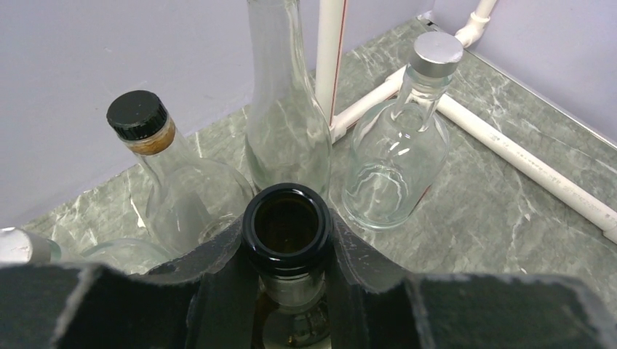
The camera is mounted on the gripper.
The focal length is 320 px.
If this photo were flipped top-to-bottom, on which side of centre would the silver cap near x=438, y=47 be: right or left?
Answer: right
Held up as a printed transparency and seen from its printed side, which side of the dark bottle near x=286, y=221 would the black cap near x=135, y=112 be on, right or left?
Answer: left
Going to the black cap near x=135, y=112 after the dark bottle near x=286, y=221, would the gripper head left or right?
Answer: left
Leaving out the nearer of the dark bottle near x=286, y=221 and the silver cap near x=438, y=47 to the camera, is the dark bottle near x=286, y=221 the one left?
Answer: no
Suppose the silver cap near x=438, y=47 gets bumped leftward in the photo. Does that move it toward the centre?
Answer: yes
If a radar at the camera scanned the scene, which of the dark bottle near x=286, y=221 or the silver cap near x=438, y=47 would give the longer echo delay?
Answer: the silver cap
